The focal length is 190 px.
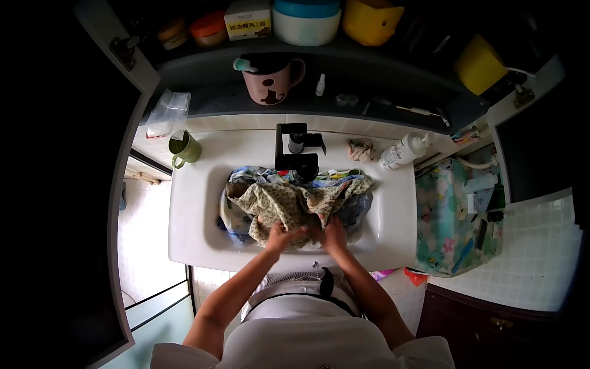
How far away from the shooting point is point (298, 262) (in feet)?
1.751

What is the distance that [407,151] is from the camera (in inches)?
18.04

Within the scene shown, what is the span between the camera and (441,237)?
67.1 cm

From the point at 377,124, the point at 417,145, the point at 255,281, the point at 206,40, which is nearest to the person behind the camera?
the point at 206,40

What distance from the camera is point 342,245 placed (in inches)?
19.64

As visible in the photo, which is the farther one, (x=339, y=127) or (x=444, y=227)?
(x=444, y=227)

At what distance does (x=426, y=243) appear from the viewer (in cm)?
77.5

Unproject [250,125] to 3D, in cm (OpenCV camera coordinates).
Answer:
(-16.1, -18.2, 57.0)

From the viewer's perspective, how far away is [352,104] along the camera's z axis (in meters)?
0.364

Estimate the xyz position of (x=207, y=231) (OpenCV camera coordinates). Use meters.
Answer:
(-0.304, 0.160, 0.550)

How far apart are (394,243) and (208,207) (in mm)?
651

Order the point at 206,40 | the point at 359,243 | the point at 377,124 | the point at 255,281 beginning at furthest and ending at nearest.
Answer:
the point at 359,243, the point at 377,124, the point at 255,281, the point at 206,40

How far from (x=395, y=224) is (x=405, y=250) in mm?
126

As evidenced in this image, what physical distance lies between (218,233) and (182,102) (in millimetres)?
426

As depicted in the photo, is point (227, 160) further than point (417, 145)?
Yes

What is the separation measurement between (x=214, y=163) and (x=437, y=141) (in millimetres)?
770

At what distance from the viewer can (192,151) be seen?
0.547m

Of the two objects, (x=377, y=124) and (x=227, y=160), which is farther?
(x=227, y=160)

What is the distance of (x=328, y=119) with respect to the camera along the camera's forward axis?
552mm

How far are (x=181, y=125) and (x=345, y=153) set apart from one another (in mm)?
566

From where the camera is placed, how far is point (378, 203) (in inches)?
24.13

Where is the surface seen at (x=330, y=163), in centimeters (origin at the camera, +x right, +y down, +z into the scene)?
(10.2, -6.3, 62.7)

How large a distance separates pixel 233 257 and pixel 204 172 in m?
0.298
